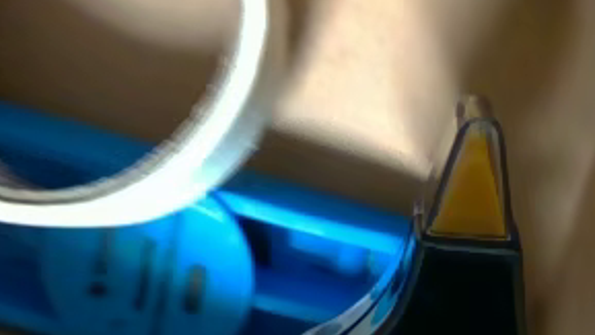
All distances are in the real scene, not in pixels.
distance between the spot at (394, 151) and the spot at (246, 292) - 5.3 cm.
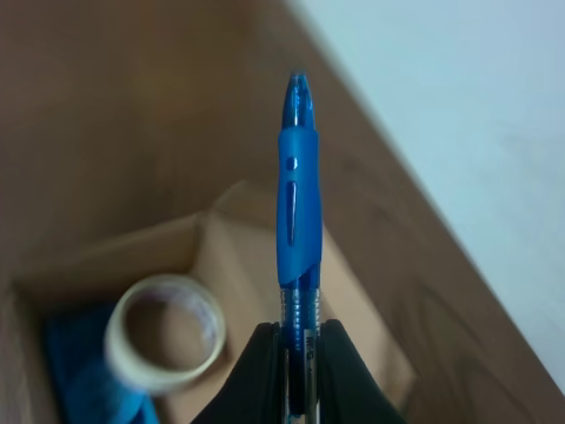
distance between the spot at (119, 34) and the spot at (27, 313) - 43.9 cm.
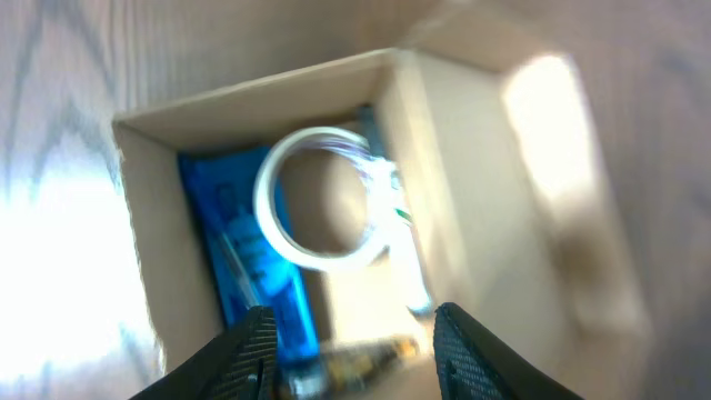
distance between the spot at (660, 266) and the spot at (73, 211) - 44.2 cm.
